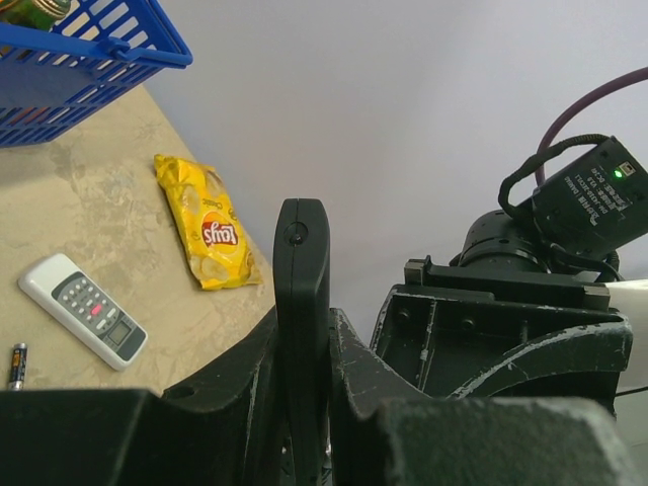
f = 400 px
| longest extent of the white remote | 5 inches. |
| the white remote breadth | 2 inches. |
